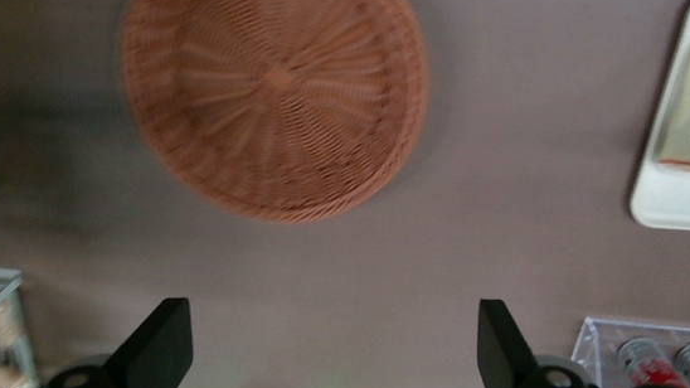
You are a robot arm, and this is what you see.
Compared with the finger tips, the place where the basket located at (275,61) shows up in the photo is higher.
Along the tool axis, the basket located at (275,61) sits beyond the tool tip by 13.7in.
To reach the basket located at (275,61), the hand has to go left.
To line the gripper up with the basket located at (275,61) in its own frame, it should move 3.4in to the left and 3.4in up.
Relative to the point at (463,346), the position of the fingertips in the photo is higher.
